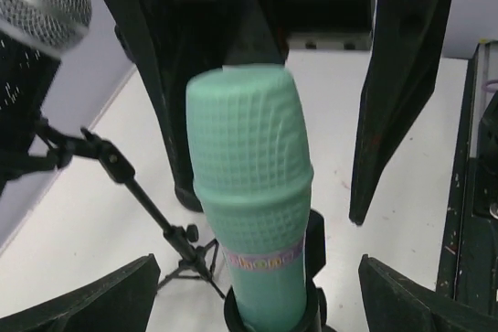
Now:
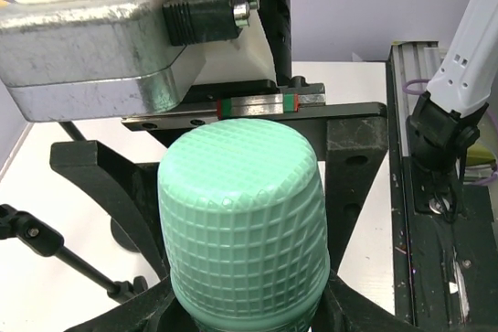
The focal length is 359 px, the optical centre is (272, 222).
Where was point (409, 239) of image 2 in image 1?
[461, 239]
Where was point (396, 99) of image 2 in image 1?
[473, 98]
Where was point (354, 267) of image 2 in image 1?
[398, 257]
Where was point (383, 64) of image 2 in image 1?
[465, 61]
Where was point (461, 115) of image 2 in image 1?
out of view
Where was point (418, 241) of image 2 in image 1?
[471, 244]
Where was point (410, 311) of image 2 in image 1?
hidden
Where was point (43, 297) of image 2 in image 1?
[109, 238]
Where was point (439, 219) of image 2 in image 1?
out of view
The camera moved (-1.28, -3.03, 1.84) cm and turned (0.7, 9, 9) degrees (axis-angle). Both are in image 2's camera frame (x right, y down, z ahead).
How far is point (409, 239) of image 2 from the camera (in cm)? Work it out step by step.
Same point in image 1: (461, 239)
Lens distortion: small
With the camera's turn undone = (461, 239) rotated by (-0.7, -9, -9) degrees = (395, 219)
Shift in y = 219 - 239 = -20 px
Pixels from centre = 219 - 222 = -3 px
Depth = (focal length × move down - pixels from centre × move ahead) / shift = (359 × (-3.03) - (-3) × 1.84) / (-20) = (-1087.77 - (-5.52)) / (-20) = -1082.25 / (-20) = 54.1 cm
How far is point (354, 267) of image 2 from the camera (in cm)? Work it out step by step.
Same point in image 1: (398, 257)
Lens distortion: small
With the camera's turn undone = (398, 257) rotated by (-0.7, -9, -9) degrees = (342, 245)
Shift in y = 245 - 267 = -22 px
Pixels from centre = 245 - 222 = 23 px
Depth = (focal length × move down - pixels from centre × move ahead) / shift = (359 × (-3.03) - 23 × 1.84) / (-22) = (-1087.77 - 42.32) / (-22) = -1130.09 / (-22) = 51.4 cm
